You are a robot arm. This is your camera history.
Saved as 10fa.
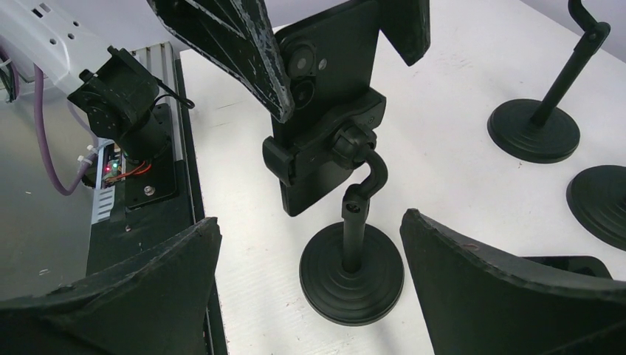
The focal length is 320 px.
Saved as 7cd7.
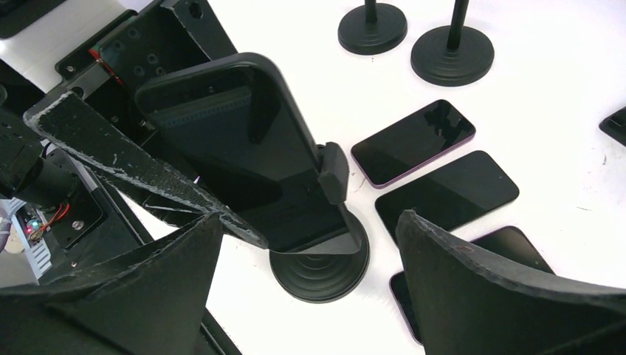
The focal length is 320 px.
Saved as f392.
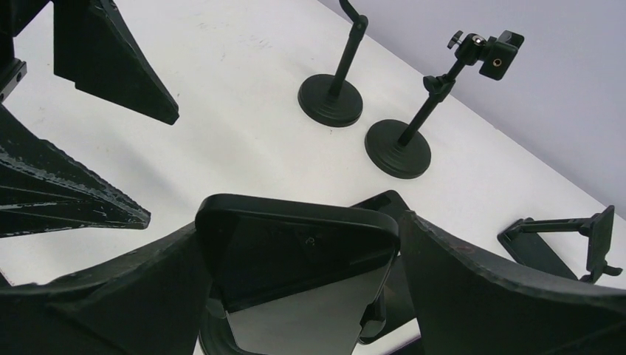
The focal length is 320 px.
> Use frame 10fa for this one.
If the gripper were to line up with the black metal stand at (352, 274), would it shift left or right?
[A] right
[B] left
A
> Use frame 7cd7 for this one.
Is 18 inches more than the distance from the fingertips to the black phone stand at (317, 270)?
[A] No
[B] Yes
B
